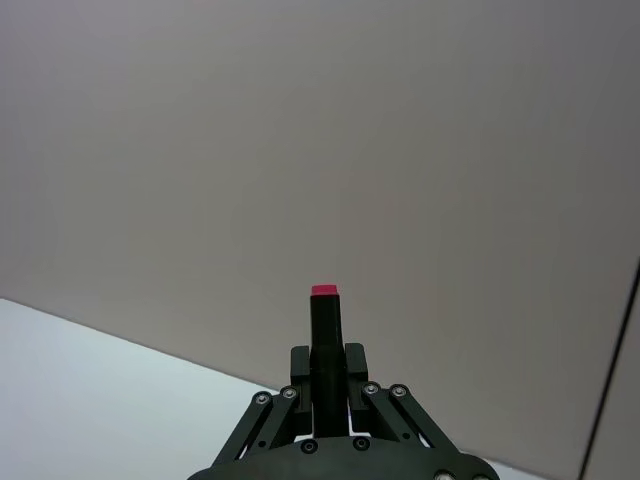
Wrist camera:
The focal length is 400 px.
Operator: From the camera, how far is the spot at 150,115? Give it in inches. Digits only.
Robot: 17.6
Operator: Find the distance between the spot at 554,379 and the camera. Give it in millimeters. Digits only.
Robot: 344
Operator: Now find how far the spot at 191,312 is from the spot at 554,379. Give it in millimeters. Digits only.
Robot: 419
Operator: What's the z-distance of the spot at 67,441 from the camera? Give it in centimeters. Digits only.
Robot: 42.8
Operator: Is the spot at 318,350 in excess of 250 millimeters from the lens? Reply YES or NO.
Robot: NO
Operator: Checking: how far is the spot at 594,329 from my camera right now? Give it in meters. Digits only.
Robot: 0.316
